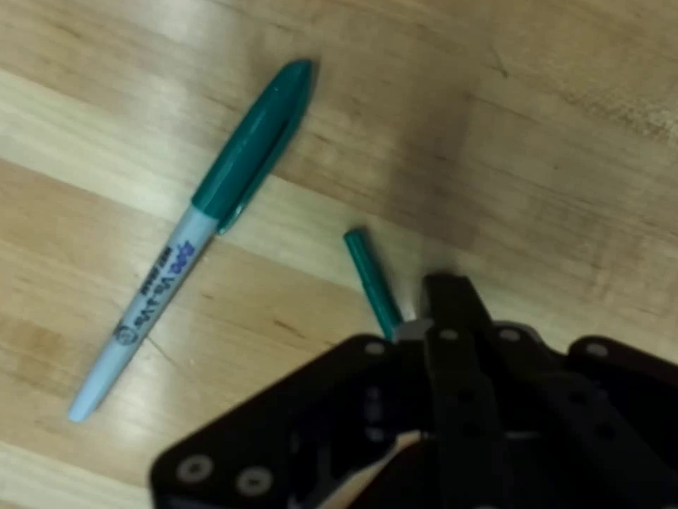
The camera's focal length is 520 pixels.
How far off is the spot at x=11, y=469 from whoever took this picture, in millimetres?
202
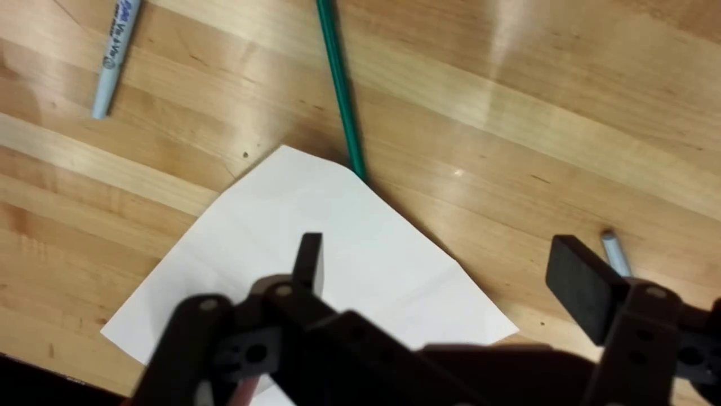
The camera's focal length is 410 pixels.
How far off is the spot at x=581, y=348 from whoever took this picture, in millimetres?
305
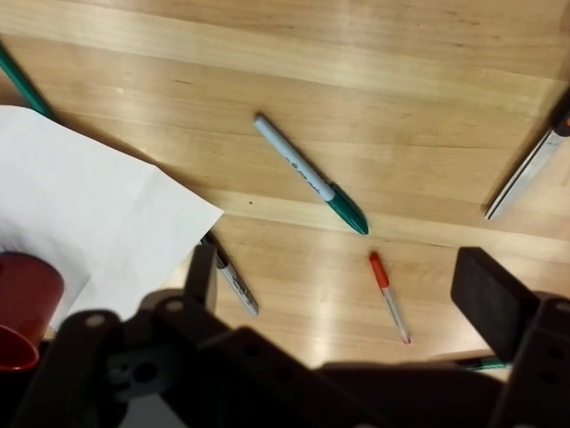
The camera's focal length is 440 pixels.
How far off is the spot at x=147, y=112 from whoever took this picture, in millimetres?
308
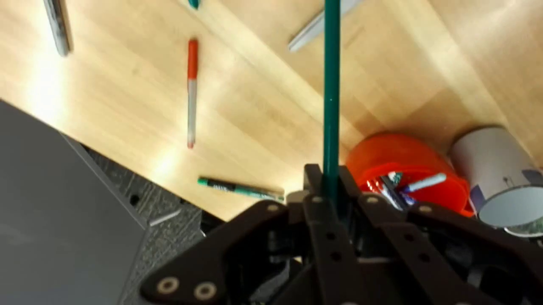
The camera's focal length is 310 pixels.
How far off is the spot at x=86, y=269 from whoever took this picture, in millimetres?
1489
